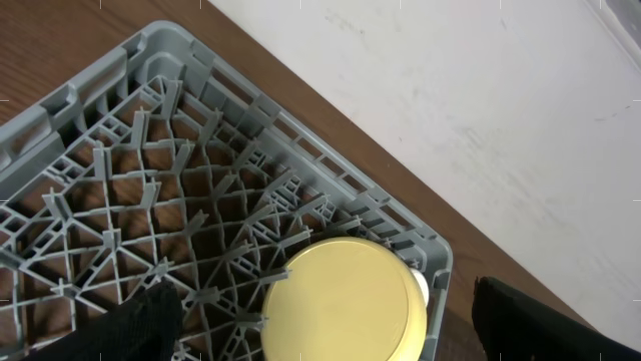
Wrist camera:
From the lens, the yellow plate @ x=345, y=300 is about 34.3 centimeters away.
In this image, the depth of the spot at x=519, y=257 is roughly 70.9 centimeters.
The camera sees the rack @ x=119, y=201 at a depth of 36.1 centimeters.
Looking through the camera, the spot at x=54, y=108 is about 30.1 centimeters away.
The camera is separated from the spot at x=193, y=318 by 35.6 centimeters.
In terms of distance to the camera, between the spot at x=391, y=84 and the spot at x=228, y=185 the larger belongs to the spot at x=391, y=84.
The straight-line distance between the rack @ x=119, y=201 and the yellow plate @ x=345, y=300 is 27.2 centimeters.
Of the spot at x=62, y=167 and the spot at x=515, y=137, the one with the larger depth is the spot at x=515, y=137.
